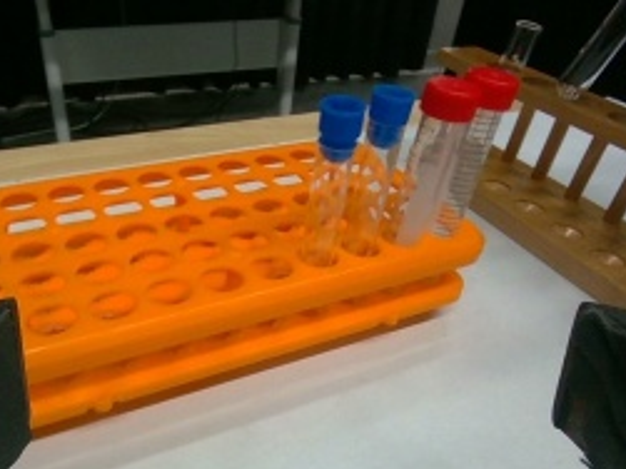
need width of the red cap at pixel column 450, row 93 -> 0.019 metres
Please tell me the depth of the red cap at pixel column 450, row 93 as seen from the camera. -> 0.197 metres
